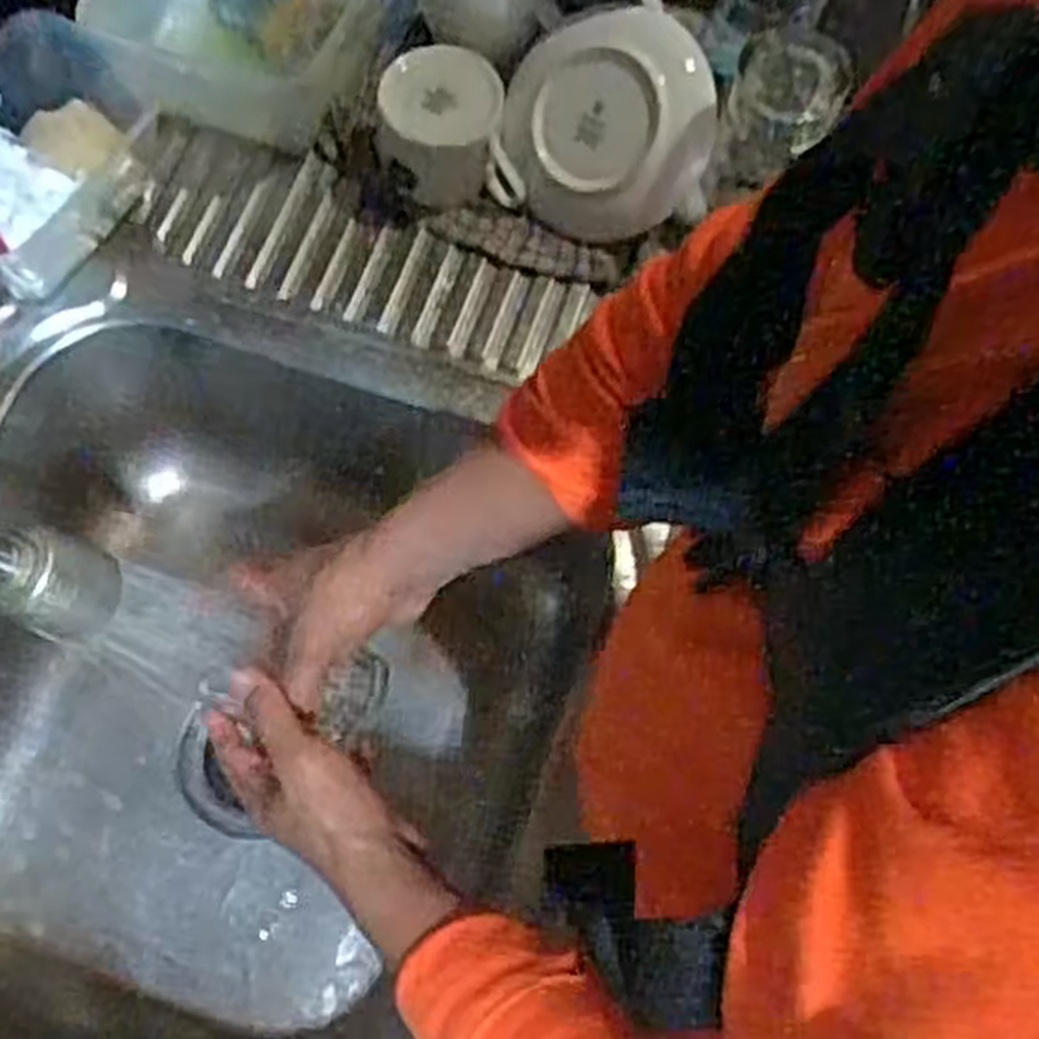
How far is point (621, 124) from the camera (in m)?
0.706
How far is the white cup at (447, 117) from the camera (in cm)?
74.6
